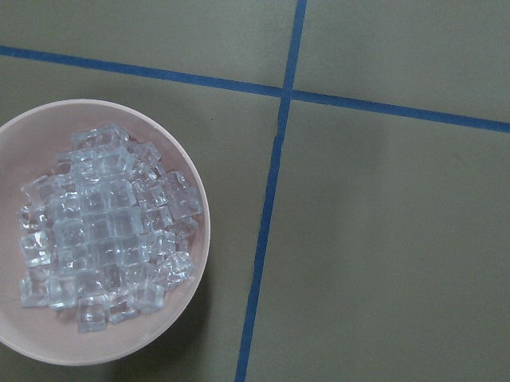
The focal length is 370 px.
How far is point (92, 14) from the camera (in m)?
0.388
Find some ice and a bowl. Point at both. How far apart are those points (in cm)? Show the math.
Ice: at (91, 314), depth ~ 31.9 cm
Bowl: at (41, 333), depth ~ 29.9 cm
Offset across the image ~ 3.3 cm
Depth offset = 31.9 - 29.9 = 2.0 cm
Total distance = sqrt(offset across the image**2 + depth offset**2) = sqrt(3.3**2 + 2.0**2) = 3.9 cm
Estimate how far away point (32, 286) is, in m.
0.319
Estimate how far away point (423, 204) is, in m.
0.373
